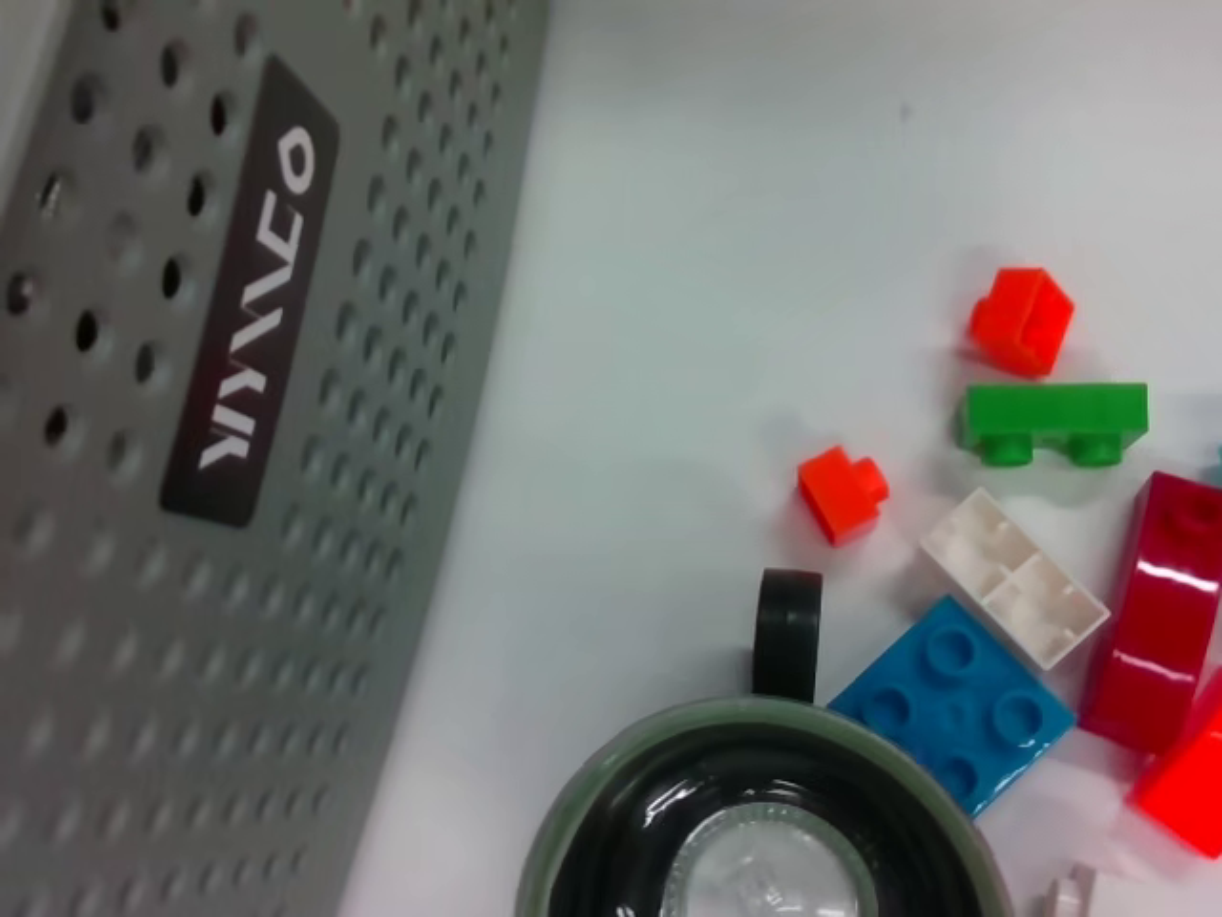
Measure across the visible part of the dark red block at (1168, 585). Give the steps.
Actual size ≈ 4.8 cm
Edge pixels: (1126, 744), (1196, 484)
Apparent size = √((1196 − 1126)² + (744 − 484)²) = 269 px
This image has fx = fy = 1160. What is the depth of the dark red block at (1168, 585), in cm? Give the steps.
Distance from the camera = focal length × actual size ÷ apparent size = 1160 × 4.8 ÷ 269 = 20.7 cm
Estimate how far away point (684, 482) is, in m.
0.238
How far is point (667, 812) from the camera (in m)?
0.212
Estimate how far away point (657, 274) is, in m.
0.250
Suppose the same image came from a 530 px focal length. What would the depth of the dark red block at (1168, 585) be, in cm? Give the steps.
Distance from the camera = focal length × actual size ÷ apparent size = 530 × 4.8 ÷ 269 = 9.5 cm
